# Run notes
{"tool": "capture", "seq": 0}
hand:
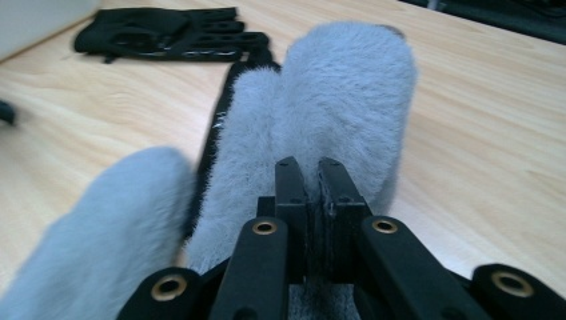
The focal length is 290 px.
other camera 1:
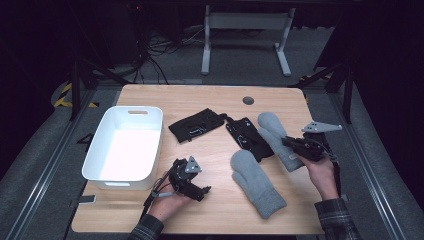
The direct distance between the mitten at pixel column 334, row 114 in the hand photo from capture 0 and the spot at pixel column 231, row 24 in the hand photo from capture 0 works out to 25.0 cm.
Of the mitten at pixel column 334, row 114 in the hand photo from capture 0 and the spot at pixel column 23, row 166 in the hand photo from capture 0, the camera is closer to the mitten at pixel column 334, row 114 in the hand photo from capture 0.
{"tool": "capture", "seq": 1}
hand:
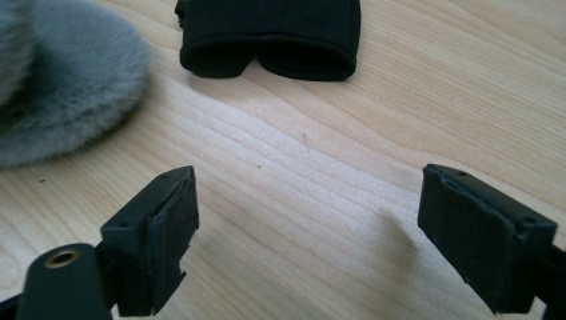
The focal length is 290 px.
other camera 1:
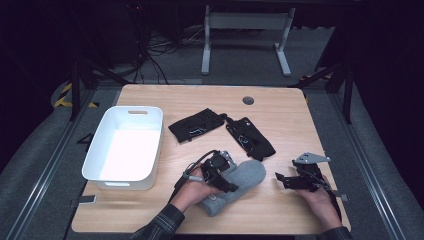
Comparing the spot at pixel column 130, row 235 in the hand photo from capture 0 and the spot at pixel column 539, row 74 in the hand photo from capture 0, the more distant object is the spot at pixel column 539, row 74 in the hand photo from capture 0.
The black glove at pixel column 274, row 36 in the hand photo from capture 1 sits 12.4 cm from the camera.
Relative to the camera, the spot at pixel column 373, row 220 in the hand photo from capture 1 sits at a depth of 11.1 cm.
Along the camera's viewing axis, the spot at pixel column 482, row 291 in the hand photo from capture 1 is 6.6 cm out.
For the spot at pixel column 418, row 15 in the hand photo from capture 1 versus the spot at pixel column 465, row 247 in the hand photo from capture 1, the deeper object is the spot at pixel column 418, row 15 in the hand photo from capture 1.
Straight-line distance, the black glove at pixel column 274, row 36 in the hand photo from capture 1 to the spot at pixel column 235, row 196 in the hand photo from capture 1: 7.0 cm.
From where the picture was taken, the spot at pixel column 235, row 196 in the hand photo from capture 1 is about 11.5 cm away.
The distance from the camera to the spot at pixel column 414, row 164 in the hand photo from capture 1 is 12.2 cm.
